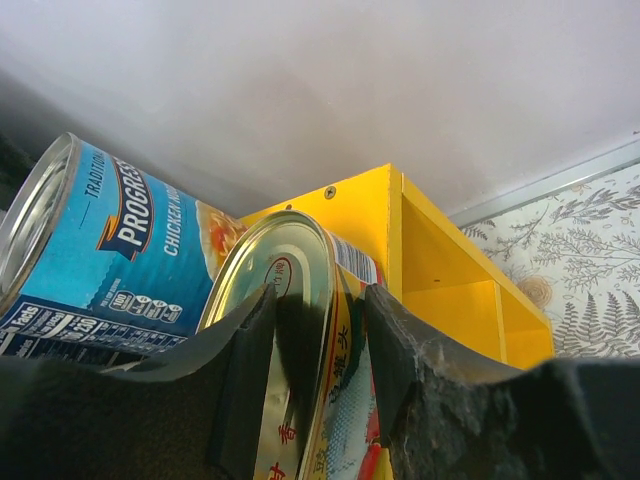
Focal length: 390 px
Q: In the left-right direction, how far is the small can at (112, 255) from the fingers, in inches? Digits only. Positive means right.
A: -3.0
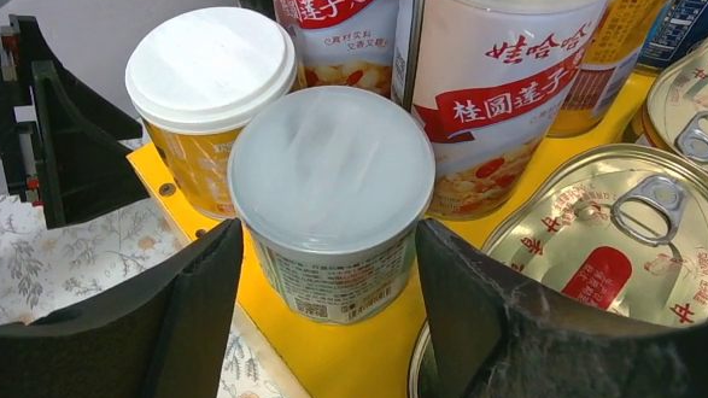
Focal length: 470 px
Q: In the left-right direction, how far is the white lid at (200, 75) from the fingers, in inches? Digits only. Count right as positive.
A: -1.9
